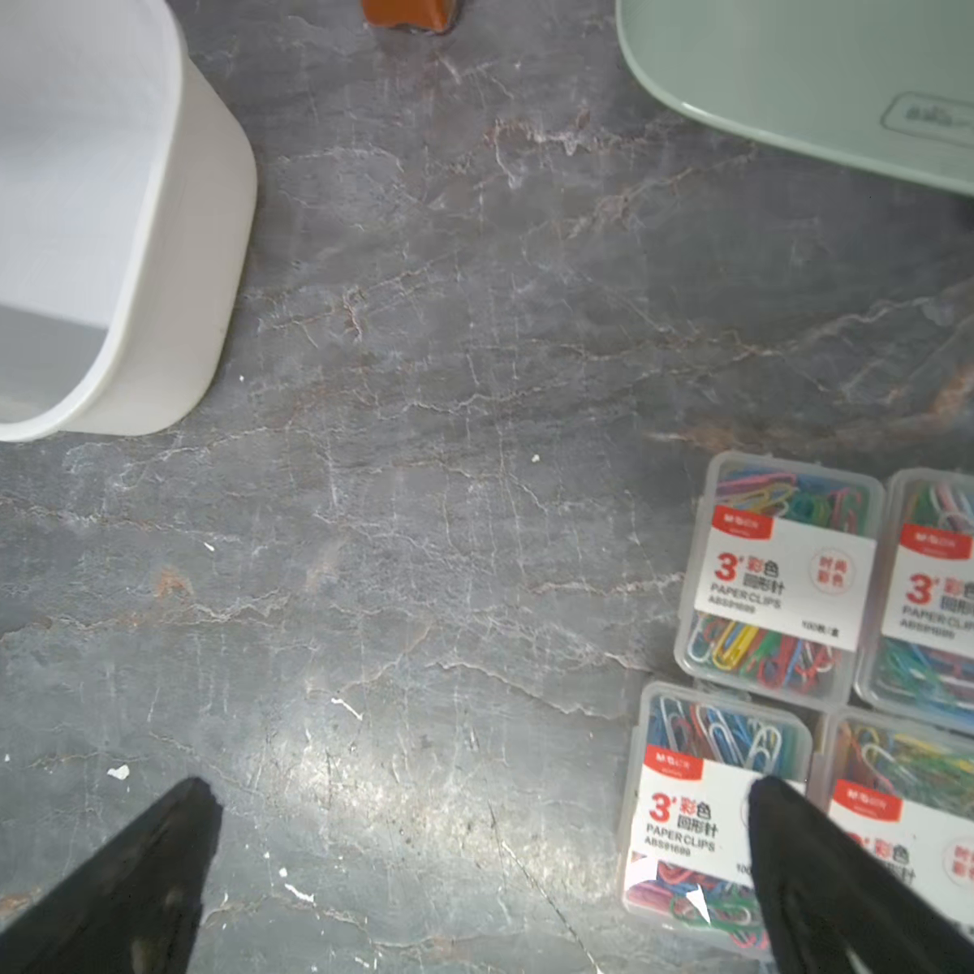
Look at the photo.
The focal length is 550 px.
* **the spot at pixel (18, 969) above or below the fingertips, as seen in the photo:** below
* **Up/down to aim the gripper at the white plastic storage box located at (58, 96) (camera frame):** up
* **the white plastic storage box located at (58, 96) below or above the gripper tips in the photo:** above
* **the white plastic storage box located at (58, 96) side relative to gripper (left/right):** left
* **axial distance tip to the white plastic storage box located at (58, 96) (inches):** 10.0
